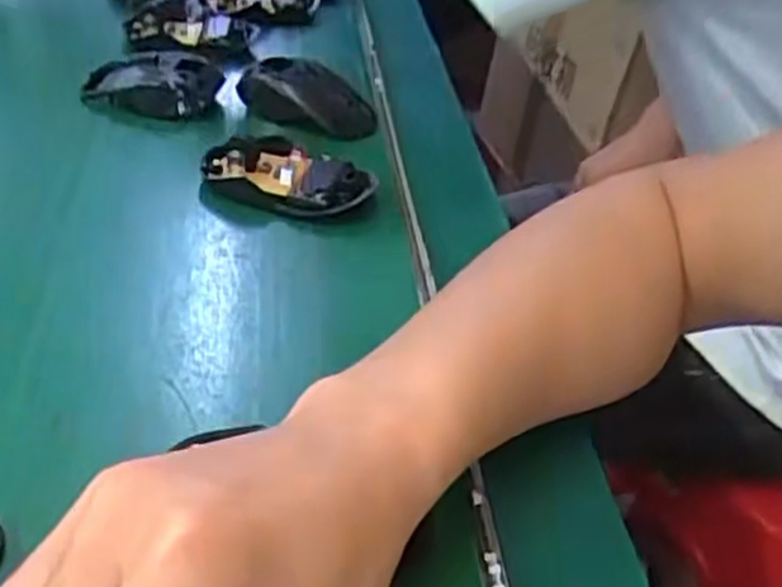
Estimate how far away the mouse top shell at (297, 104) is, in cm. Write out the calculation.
Edge pixels: (237, 82), (377, 117)
Physical size ~ 8.9 cm
Size in pixels = sqrt((377 - 237)**2 + (117 - 82)**2) = 144 px
Focal length ~ 870 px
Depth = focal length * physical size / size in pixels = 870 * 8.9 / 144 = 53.8 cm
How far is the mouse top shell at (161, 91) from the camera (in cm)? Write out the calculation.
Edge pixels: (83, 84), (217, 103)
Physical size ~ 8.4 cm
Size in pixels = sqrt((217 - 83)**2 + (103 - 84)**2) = 135 px
Depth = focal length * physical size / size in pixels = 870 * 8.4 / 135 = 54.1 cm
